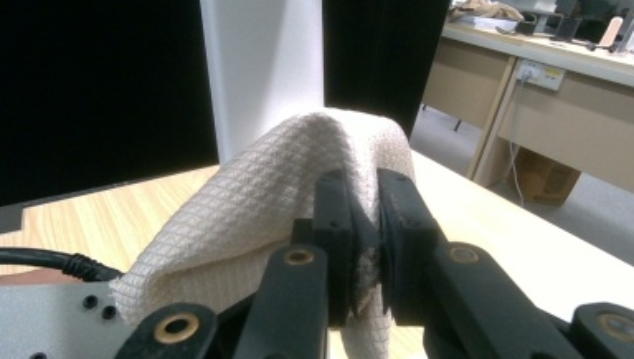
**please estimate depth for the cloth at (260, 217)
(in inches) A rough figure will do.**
4

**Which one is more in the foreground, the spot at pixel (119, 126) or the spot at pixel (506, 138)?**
spot at pixel (119, 126)

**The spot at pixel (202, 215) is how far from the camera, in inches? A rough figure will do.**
4

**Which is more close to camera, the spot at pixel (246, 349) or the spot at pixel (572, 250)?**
spot at pixel (246, 349)

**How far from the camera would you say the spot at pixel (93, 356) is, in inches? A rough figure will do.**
5

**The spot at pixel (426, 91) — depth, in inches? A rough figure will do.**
74

